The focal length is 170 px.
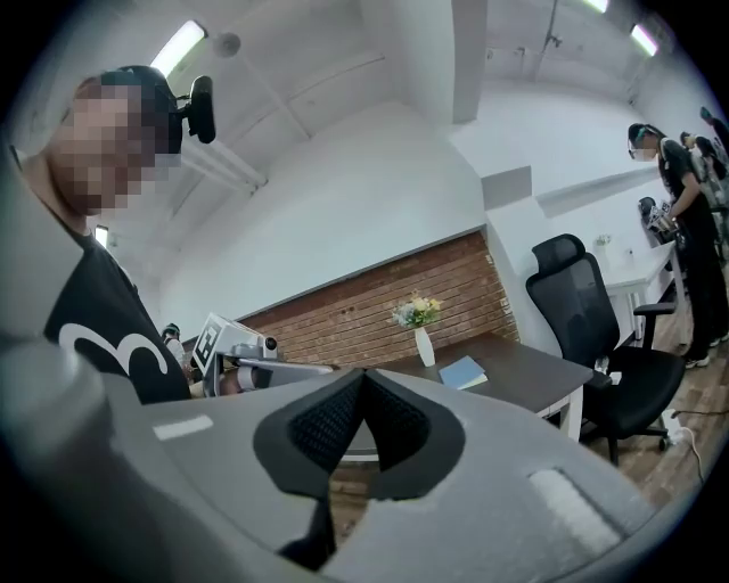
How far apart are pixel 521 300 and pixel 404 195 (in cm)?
100.4

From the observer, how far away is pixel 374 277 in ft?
4.07

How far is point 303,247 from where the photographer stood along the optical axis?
128.7cm

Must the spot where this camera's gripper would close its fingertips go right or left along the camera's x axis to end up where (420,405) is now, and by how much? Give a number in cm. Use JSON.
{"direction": "right", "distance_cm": 3.0}

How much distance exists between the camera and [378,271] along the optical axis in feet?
4.06

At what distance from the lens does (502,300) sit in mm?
967

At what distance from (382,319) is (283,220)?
3.916ft

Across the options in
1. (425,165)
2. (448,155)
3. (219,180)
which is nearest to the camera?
(448,155)

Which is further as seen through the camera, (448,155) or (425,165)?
(425,165)

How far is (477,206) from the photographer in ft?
3.08

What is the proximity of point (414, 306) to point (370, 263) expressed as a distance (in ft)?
1.38

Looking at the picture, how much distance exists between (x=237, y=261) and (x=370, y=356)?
158.0 cm

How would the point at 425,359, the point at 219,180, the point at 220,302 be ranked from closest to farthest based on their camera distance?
the point at 425,359 < the point at 219,180 < the point at 220,302

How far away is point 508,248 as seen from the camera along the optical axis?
2.710ft

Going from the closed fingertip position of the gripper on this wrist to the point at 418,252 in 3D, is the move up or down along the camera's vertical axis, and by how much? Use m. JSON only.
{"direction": "up", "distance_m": 0.302}

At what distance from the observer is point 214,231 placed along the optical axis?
1757mm

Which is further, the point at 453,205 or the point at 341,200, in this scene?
the point at 341,200

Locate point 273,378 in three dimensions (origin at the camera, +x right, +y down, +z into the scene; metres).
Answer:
(-0.083, 0.084, 0.138)

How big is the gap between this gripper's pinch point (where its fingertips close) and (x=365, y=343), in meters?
1.16

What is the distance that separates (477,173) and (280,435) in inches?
47.68

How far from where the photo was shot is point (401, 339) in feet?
3.73

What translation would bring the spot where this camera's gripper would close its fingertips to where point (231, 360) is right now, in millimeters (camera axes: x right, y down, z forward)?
(-135, 26, 44)

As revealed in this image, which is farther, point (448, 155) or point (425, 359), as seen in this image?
point (448, 155)

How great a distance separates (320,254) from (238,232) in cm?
113.8

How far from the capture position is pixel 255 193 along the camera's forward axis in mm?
1581

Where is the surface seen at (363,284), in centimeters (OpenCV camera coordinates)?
(0.2, -2.5, 125.8)

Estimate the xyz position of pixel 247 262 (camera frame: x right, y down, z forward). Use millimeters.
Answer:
(-1116, -241, 1471)
